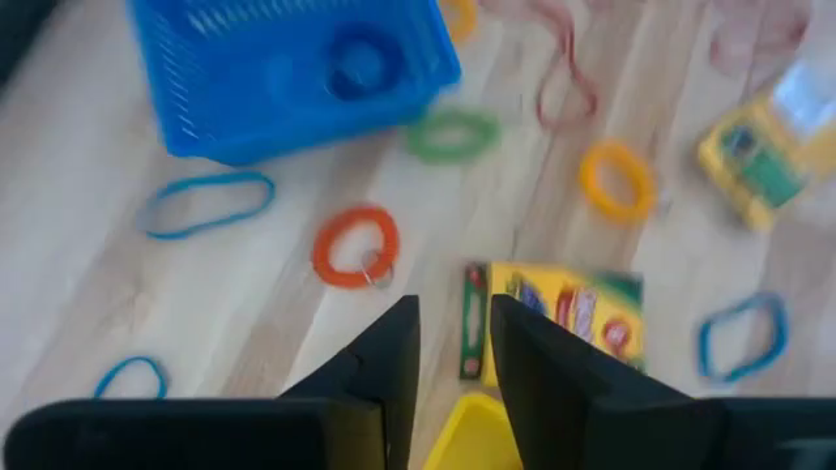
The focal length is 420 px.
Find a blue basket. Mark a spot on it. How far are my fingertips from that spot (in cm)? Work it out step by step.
Where the fingertips would meet: at (460, 312), depth ≈ 11.0 cm
Blue basket: at (254, 60), depth ≈ 27.1 cm
Forward = object depth - fingertip depth = 27.1 - 11.0 = 16.1 cm
Right of the fingertips ≈ -11.8 cm
Down from the fingertips ≈ -13.4 cm
Total distance = √(forward² + right² + down²) = √(16.1² + (-11.8)² + (-13.4)²) = 24.0 cm
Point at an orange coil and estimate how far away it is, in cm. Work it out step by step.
Pixel: (367, 214)
Edges: (315, 268), (396, 228)
Span in pixels = √((396 - 315)² + (268 - 228)²) = 90 px
Physical span ≈ 5.4 cm
Depth = focal length · physical span / span in pixels = 420 · 5.4 / 90 = 25.2 cm
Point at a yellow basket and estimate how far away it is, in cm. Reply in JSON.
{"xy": [474, 445], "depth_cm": 22.5}
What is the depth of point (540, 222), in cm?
27.1
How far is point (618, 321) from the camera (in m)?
0.255
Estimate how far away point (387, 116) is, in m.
0.242
